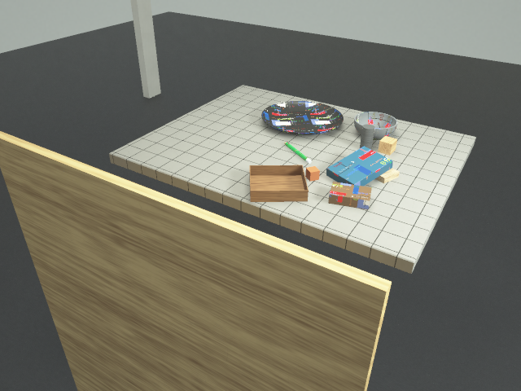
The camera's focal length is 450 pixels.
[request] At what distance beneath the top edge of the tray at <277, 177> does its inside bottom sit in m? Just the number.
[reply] 0.027
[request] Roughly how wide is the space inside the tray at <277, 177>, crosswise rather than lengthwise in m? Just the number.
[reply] 0.110
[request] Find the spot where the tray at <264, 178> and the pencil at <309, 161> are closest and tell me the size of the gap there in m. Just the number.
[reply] 0.059
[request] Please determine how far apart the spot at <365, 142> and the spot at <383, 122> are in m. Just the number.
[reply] 0.155
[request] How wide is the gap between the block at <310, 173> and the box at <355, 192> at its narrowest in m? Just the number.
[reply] 0.054
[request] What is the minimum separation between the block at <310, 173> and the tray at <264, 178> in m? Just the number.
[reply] 0.008
